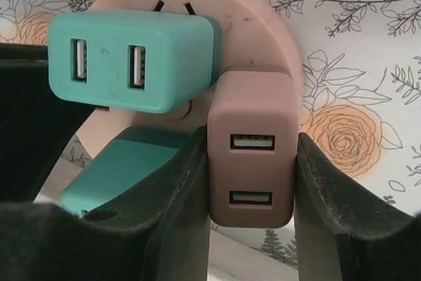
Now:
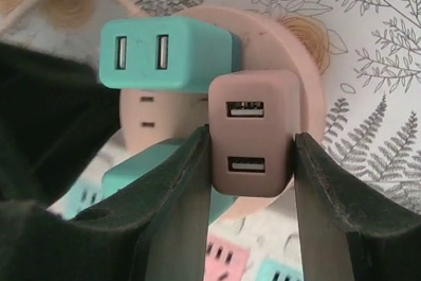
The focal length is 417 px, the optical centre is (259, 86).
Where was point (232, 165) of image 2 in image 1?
moved
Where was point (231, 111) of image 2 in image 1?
moved
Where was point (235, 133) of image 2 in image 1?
moved
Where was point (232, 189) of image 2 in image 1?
moved
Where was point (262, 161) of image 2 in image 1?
moved
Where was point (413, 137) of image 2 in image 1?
out of view
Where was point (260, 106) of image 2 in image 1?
moved
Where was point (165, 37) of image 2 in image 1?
moved
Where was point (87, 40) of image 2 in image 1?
hidden
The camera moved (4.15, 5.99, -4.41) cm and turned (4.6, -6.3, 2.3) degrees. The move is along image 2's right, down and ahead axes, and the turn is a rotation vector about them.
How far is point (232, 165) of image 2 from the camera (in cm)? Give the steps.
Same point in image 1: it moved, so can't triangulate
Estimated depth ≈ 12.8 cm
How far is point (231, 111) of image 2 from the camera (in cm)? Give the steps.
Same point in image 1: it moved, so can't triangulate
Estimated depth ≈ 12.7 cm
